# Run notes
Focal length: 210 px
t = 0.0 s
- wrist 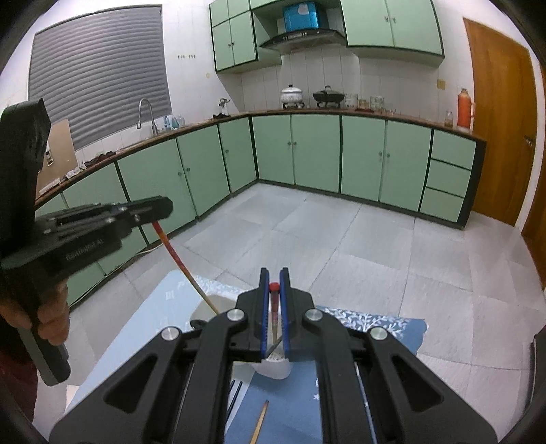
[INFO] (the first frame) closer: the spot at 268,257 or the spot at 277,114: the spot at 268,257
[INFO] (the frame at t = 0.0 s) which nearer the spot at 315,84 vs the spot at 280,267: the spot at 280,267
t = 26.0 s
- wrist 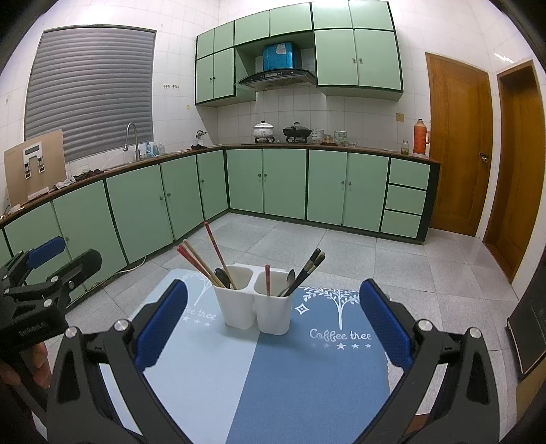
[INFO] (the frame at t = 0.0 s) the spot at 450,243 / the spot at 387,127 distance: 0.99 m
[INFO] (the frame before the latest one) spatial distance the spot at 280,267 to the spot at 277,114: 1.37 m
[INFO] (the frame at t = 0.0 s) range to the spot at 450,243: 1.14 m
